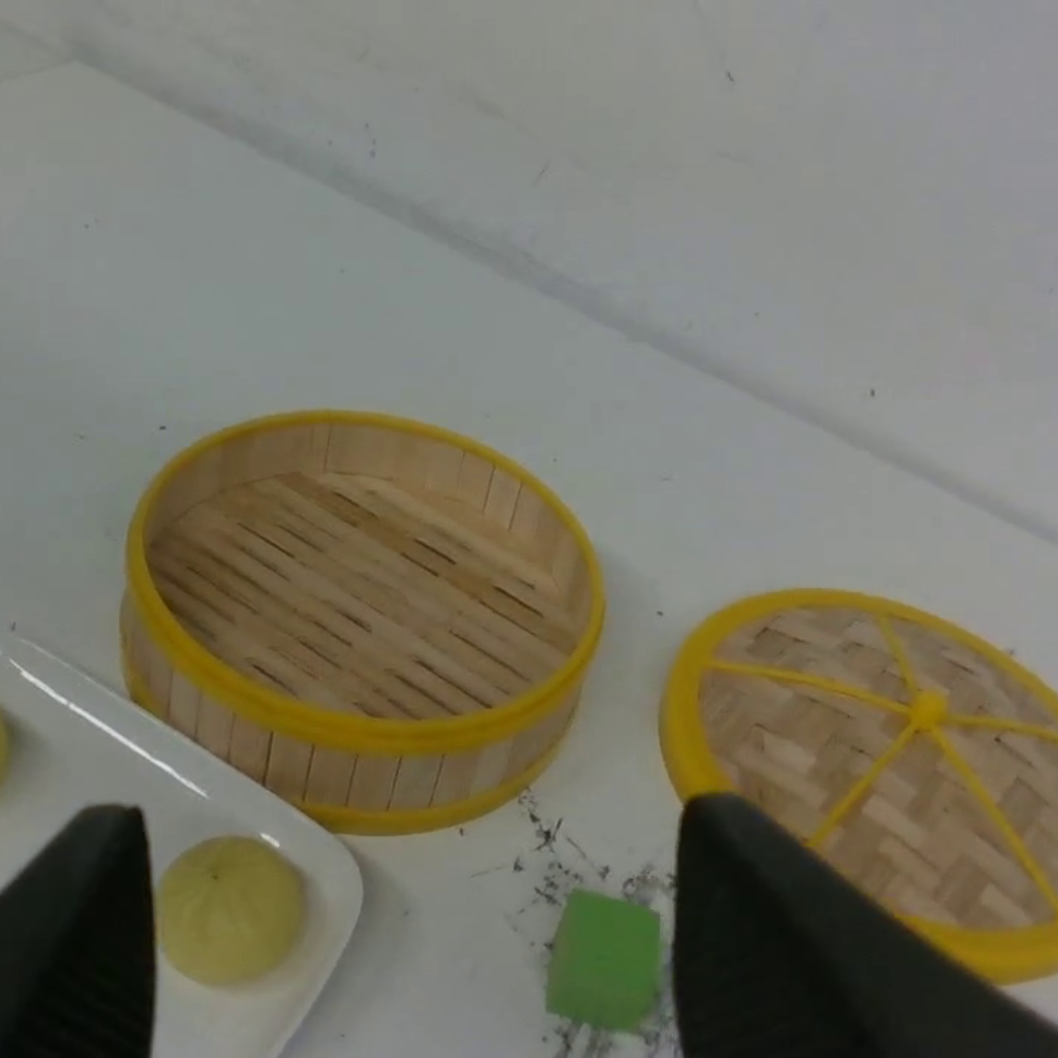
Query: For this image, determine the depth of the lid @ (904, 779).
Result: ~59.2 cm
Query: For this image, determine the depth of the steamer basket @ (332, 766).
Result: ~54.6 cm
Query: Let me know whether the steamer basket @ (332, 766) exceeds 43 cm in width.
Result: no
